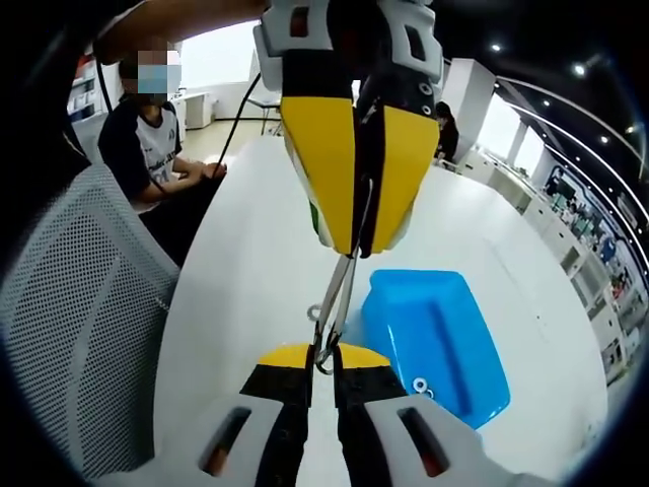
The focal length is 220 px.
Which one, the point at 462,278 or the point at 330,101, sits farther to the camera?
the point at 462,278

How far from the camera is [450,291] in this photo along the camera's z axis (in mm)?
222

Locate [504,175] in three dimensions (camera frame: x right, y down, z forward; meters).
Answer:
(2.501, -1.032, 2.149)

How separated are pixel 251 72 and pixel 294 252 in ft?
14.787

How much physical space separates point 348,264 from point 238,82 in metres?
4.679

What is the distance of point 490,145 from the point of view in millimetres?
3459

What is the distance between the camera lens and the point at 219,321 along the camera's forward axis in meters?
0.179

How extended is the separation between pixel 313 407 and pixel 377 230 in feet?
0.520

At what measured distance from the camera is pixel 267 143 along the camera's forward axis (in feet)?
1.814

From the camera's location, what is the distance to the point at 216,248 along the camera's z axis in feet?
0.796

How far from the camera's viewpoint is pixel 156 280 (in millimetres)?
179

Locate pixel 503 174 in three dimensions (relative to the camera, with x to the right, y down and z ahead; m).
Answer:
(2.475, -1.041, 2.144)

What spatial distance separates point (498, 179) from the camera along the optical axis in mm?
2223

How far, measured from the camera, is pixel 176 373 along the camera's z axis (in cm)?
12.8

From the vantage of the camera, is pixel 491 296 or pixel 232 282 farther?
pixel 491 296

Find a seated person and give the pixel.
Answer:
(152, 132)

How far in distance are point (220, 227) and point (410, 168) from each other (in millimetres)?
273

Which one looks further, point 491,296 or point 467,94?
point 467,94
